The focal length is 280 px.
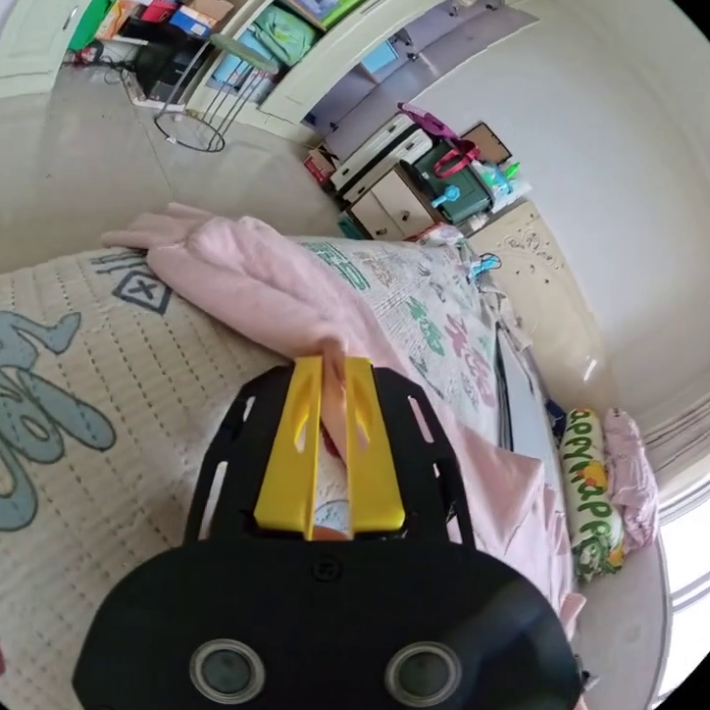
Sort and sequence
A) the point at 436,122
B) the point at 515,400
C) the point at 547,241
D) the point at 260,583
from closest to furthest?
the point at 260,583
the point at 515,400
the point at 436,122
the point at 547,241

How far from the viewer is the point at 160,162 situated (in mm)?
1093

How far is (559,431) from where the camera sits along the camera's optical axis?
91.46 inches

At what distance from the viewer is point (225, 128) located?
1.705 m

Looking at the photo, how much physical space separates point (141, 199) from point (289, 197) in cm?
123.1

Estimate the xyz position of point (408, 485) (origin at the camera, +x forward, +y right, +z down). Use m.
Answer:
(0.071, 0.015, 0.036)

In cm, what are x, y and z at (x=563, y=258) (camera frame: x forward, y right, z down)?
(236.6, 223.8, -100.7)

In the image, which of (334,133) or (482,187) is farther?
(334,133)

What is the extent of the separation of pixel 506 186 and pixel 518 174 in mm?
311

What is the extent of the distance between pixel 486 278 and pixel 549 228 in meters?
1.145

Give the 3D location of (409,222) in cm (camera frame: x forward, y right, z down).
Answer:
(213.9, 47.0, -110.6)

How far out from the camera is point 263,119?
6.908ft

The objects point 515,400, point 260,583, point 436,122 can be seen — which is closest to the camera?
point 260,583

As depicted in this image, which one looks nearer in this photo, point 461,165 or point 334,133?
point 461,165

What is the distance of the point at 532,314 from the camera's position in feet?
8.627

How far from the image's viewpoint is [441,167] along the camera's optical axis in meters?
2.135

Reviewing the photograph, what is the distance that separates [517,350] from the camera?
226.0cm

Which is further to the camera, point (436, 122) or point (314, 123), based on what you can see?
point (314, 123)

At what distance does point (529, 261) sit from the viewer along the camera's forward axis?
2510 millimetres

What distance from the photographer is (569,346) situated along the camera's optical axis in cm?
256.1

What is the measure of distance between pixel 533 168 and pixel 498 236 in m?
0.887

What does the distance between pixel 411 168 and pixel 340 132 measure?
140.6 centimetres

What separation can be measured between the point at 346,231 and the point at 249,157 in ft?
3.471
